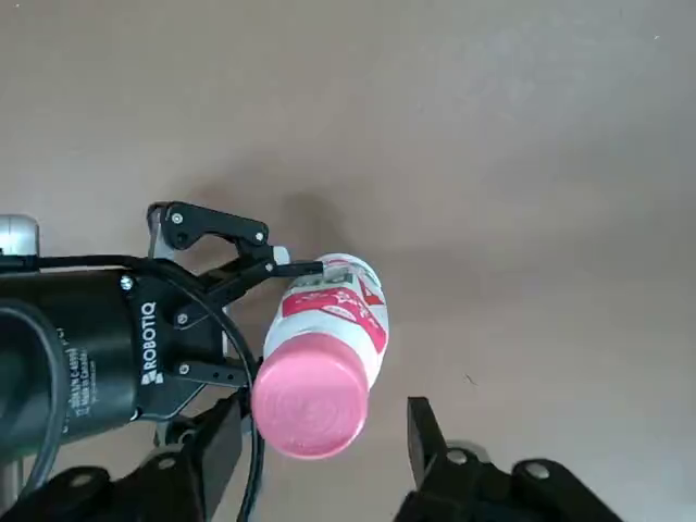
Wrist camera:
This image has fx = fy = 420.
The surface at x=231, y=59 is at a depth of 12.1in.
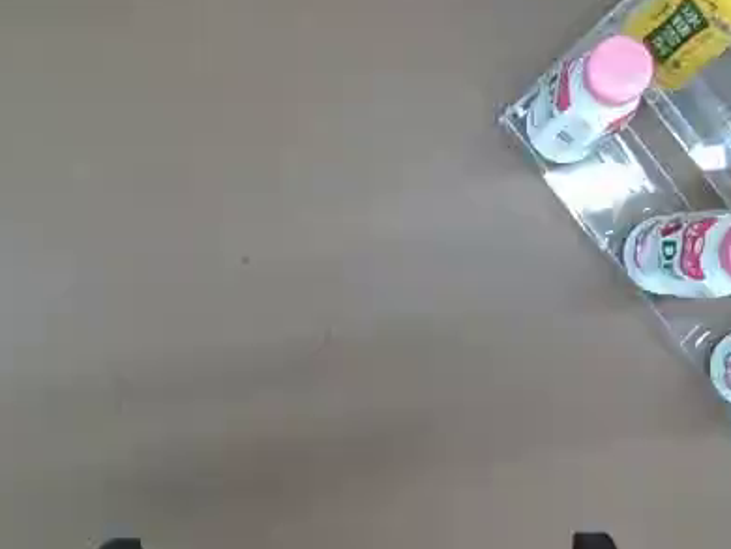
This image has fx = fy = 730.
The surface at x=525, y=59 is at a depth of 24.4in.
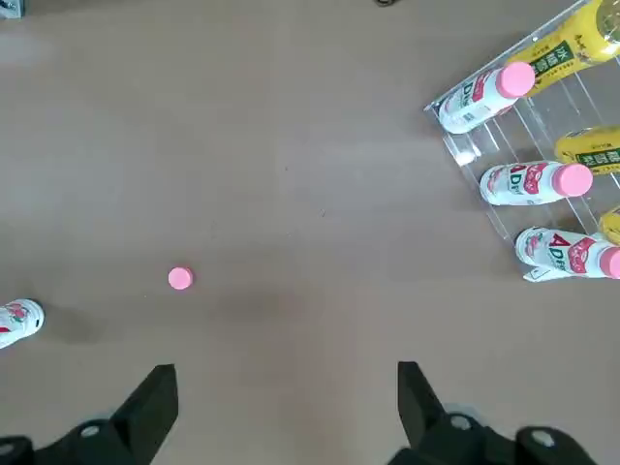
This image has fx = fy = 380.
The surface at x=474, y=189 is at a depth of 25.1in.
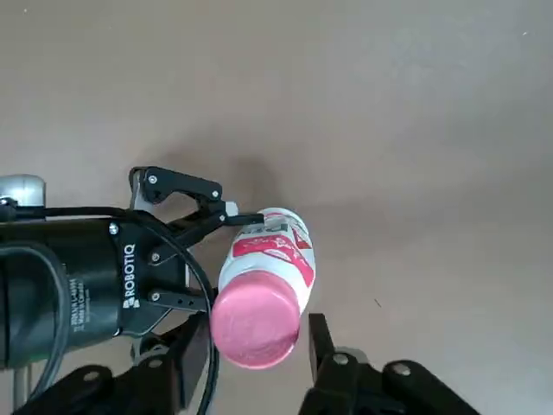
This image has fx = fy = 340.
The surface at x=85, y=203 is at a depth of 13.4in.
